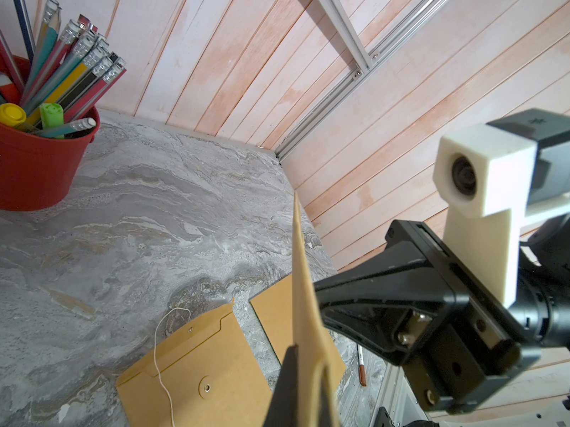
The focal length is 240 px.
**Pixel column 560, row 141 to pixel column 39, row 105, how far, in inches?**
Just about 14.6 in.

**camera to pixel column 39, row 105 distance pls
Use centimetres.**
Estimated at 23.9 cm.

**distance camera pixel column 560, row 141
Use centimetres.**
Close to 8.3 cm.

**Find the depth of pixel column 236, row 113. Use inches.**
About 24.9 in.

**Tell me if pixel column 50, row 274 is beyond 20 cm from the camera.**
yes

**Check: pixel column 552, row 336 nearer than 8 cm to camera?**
no

